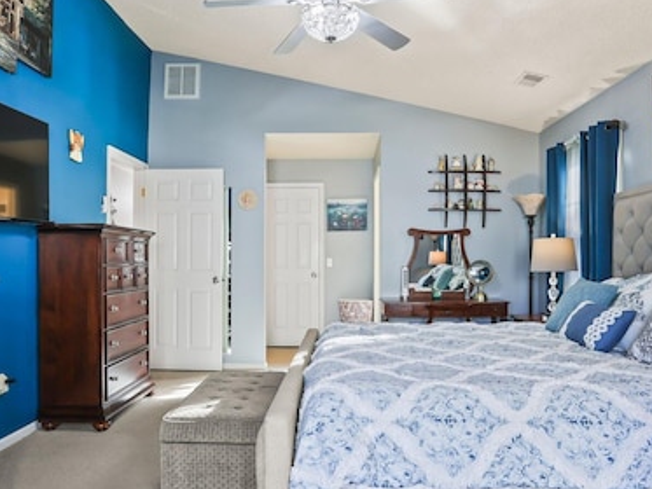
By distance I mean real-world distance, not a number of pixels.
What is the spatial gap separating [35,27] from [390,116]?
10.5 ft

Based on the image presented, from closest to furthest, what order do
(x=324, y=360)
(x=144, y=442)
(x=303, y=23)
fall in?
1. (x=324, y=360)
2. (x=303, y=23)
3. (x=144, y=442)

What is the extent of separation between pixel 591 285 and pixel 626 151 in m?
1.36

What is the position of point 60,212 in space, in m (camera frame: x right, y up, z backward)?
(-1.94, 0.23, -3.76)

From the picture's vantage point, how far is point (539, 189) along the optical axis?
17.2ft

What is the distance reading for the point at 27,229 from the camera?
134 inches

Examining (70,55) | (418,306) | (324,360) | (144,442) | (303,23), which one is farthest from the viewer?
(418,306)

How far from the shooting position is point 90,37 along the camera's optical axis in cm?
416

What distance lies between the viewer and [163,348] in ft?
17.3

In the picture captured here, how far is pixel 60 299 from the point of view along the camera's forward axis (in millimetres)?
3473

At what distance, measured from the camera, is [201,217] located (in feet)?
17.2

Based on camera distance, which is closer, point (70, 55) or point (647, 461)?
point (647, 461)

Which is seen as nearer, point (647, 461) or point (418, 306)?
point (647, 461)

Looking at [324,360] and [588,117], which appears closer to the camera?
[324,360]

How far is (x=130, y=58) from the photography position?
16.0ft

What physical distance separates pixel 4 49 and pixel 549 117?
4411 mm

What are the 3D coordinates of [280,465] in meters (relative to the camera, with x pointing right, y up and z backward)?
(-0.14, -0.71, -1.62)

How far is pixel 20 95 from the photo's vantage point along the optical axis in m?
3.29

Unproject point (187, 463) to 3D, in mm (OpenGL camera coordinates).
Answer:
(-596, -950, -2201)

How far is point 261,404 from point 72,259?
1914 millimetres

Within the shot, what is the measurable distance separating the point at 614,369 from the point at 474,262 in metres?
3.18

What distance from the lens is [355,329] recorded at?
312cm

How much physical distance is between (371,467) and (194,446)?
2.96ft
